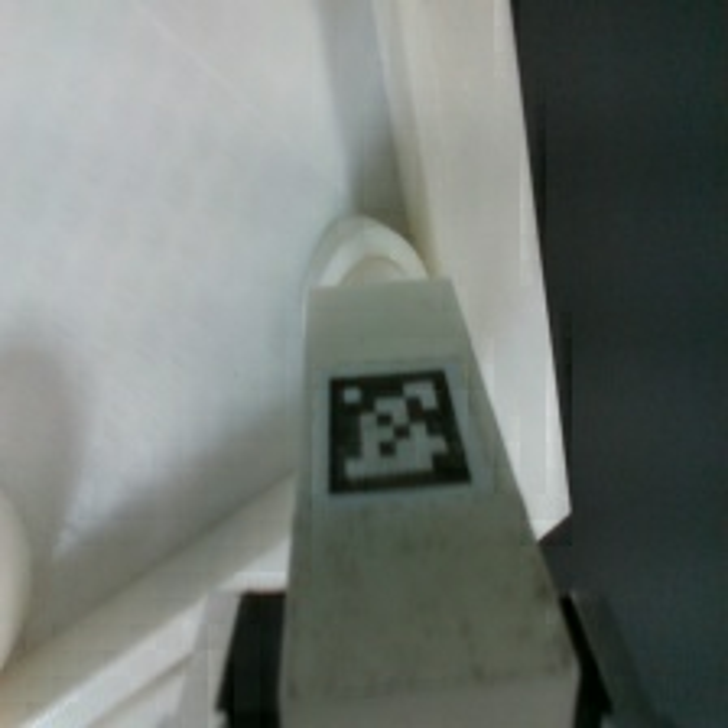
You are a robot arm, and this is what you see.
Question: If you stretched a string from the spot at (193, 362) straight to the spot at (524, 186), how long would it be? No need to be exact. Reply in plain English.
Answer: It's about 9cm.

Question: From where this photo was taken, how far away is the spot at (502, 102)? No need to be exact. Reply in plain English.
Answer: Maybe 12cm.

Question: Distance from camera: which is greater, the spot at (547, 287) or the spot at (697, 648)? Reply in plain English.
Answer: It would be the spot at (697, 648).

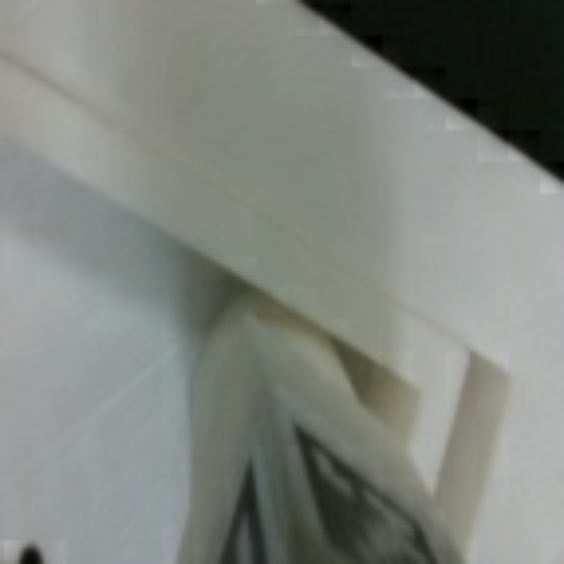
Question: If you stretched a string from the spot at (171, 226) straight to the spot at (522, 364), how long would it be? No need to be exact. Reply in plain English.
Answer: It's about 6cm.

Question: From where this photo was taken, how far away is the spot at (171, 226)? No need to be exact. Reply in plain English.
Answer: Maybe 10cm.

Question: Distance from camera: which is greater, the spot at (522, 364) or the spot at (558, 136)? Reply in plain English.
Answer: It would be the spot at (558, 136).

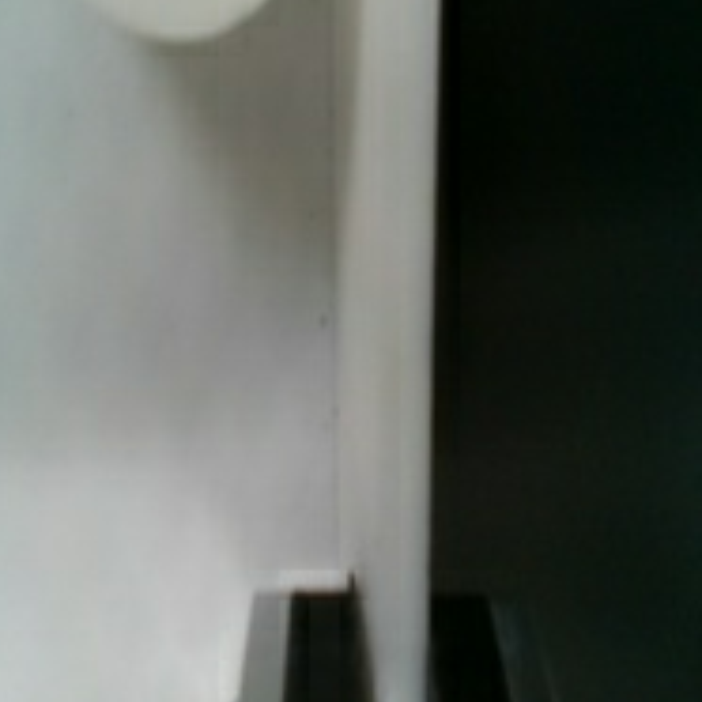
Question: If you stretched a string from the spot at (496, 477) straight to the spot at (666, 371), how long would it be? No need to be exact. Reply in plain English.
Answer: It's about 3cm.

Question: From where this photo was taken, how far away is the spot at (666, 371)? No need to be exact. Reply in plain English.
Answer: Maybe 11cm.

